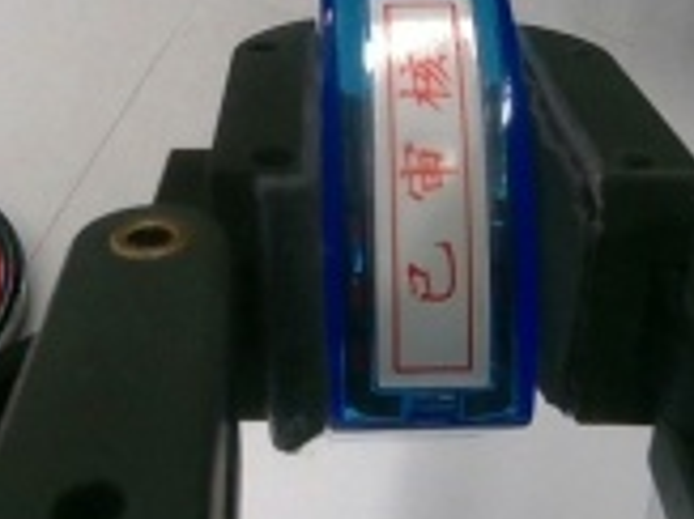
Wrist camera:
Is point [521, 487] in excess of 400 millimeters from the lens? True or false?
false
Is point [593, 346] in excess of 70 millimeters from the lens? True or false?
true
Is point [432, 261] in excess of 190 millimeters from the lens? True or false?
false
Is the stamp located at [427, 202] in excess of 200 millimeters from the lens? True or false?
false
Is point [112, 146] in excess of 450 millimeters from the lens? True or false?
false
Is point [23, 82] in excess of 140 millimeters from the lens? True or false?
true
